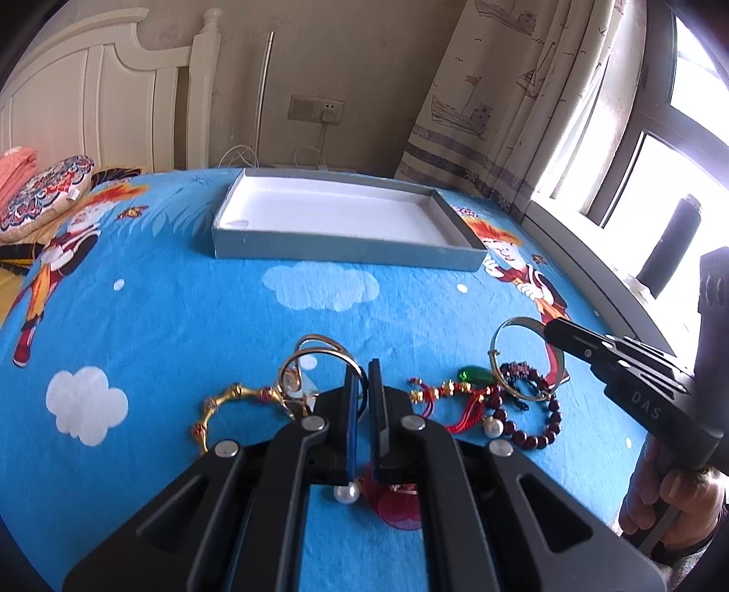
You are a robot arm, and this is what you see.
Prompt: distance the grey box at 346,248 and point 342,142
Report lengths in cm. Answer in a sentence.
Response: The real-world distance between the grey box at 346,248 and point 342,142 is approximately 77.8 centimetres.

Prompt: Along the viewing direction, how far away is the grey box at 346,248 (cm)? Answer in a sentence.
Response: The grey box at 346,248 has a depth from the camera of 25.7 centimetres.

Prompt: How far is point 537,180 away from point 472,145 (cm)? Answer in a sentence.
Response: Point 537,180 and point 472,145 sit about 25.8 centimetres from each other.

